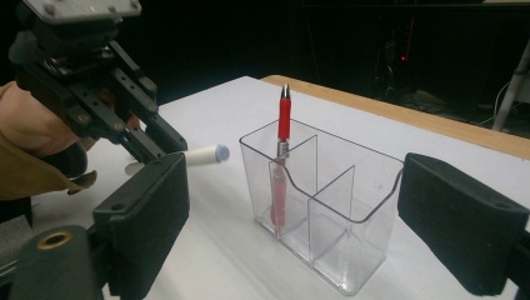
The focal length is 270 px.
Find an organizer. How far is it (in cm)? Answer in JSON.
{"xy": [324, 191], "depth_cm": 21.1}
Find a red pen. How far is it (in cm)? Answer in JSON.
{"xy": [284, 121], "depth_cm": 26.2}
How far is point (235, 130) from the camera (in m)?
0.486
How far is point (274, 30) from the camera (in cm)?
149.2
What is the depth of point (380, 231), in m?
0.198
